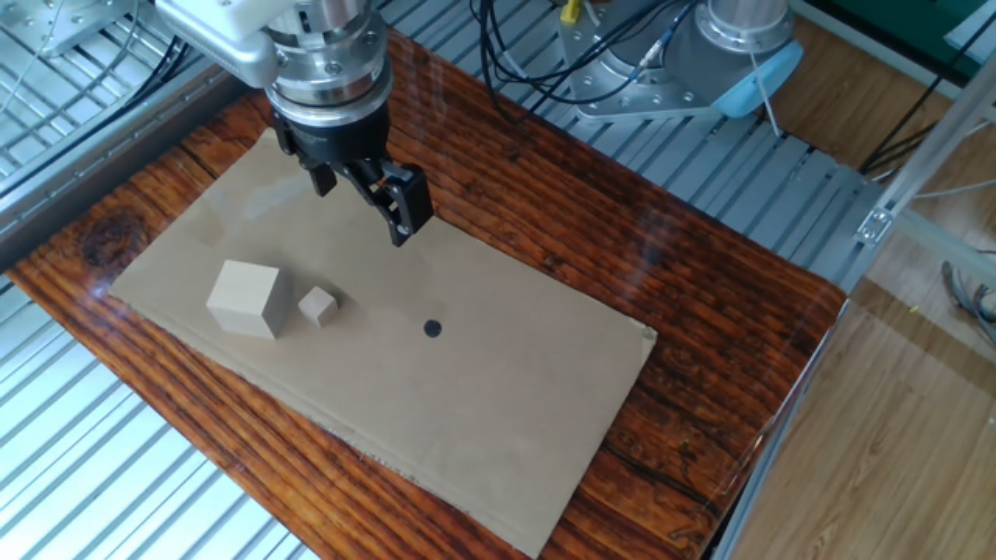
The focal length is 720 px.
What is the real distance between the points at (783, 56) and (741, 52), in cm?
5.3
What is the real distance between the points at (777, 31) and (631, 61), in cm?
21.9
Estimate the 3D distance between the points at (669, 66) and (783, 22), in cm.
15.8
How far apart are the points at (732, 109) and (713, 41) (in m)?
0.092
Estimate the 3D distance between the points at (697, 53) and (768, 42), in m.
0.084
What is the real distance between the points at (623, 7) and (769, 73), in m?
0.212
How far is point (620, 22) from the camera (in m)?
0.955
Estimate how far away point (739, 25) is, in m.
0.806
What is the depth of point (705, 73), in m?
0.883
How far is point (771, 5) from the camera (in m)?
0.774
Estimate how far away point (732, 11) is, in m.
0.796
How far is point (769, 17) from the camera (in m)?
0.790
